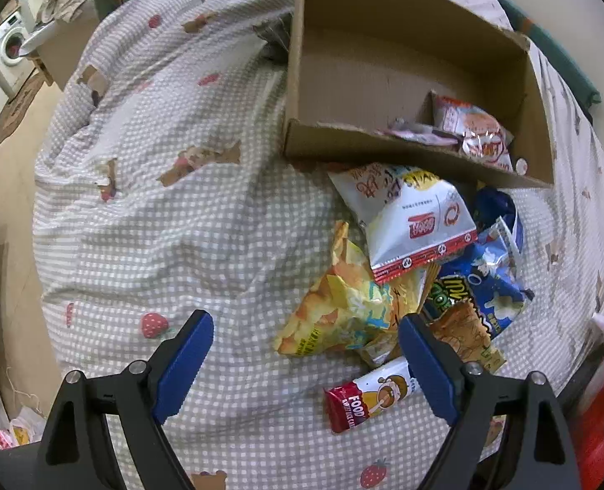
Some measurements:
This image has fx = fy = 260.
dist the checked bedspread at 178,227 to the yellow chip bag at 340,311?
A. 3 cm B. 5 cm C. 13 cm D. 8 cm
C

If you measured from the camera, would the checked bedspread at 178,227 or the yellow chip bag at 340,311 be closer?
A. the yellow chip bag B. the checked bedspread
A

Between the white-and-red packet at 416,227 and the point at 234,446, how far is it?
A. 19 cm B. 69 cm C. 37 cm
A

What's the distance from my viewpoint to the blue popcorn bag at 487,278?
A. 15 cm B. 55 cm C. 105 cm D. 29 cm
A

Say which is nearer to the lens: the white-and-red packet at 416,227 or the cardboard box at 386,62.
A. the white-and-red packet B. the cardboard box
A

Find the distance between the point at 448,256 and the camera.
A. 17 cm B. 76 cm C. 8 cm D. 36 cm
A

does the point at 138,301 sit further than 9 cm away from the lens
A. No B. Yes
B

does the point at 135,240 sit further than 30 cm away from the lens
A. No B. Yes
A

